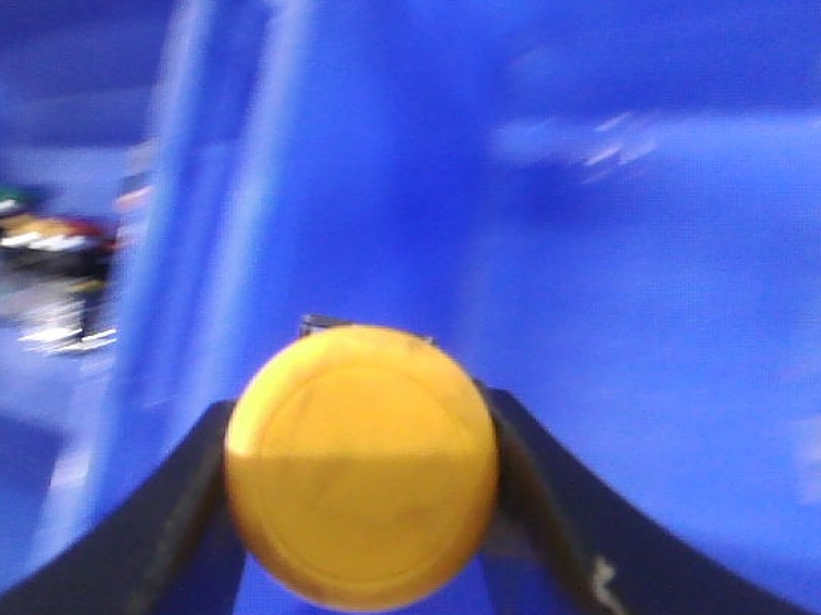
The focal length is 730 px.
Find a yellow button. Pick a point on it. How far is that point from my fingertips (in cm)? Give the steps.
Where the fingertips would meet: pixel (365, 452), depth ~ 11.7 cm
Yellow button: pixel (361, 442), depth ~ 9.7 cm
Forward = object depth - fingertip depth = 9.7 - 11.7 = -2.0 cm
Right of the fingertips ~ -0.1 cm
Down from the fingertips ~ -0.6 cm
Distance = sqrt(forward**2 + right**2 + down**2) = sqrt((-2.0)**2 + (-0.1)**2 + (-0.6)**2) = 2.1 cm
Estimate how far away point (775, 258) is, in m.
0.304
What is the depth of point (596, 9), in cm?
33.2
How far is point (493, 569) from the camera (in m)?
0.104
